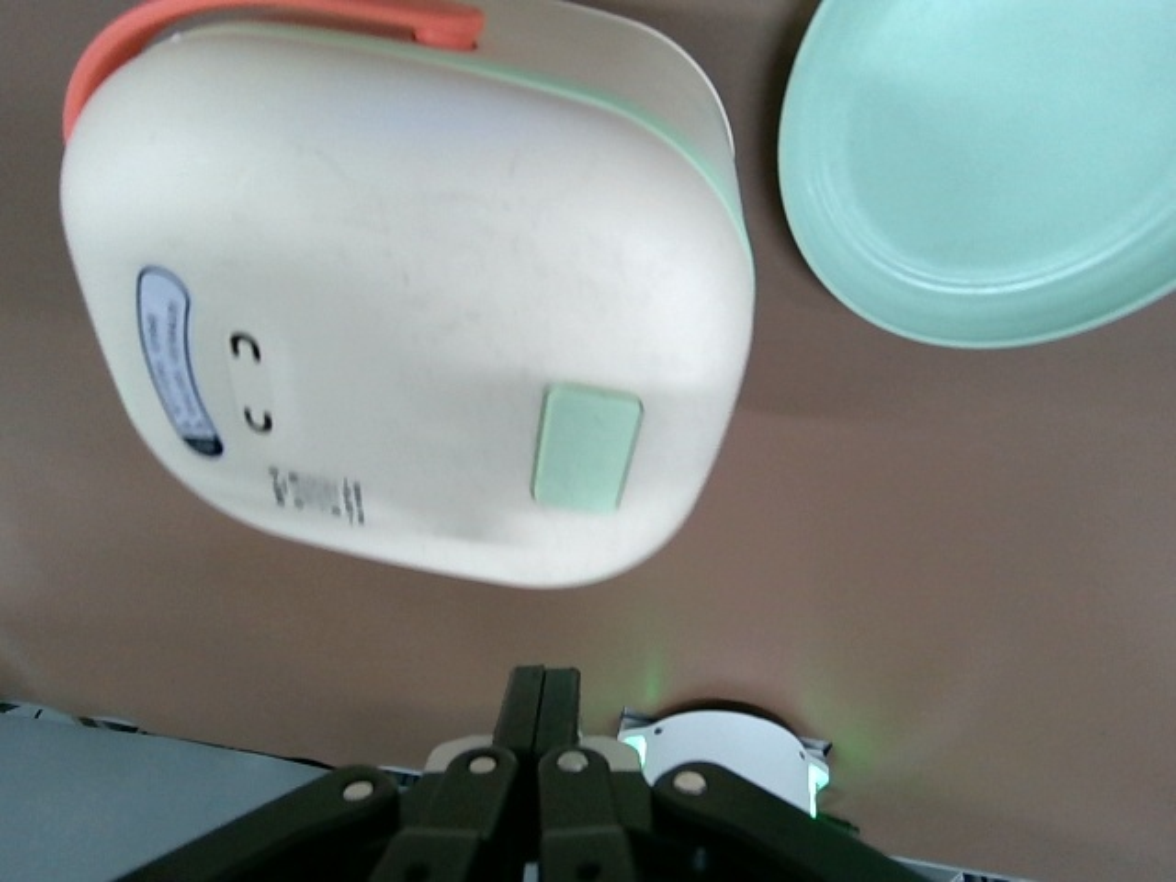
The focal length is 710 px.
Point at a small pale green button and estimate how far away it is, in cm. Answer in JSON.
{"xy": [590, 423], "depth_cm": 18.8}
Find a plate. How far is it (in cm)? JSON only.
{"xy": [978, 147], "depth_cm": 29.8}
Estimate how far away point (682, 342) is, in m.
0.17
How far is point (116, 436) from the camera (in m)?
0.49
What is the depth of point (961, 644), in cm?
51.1
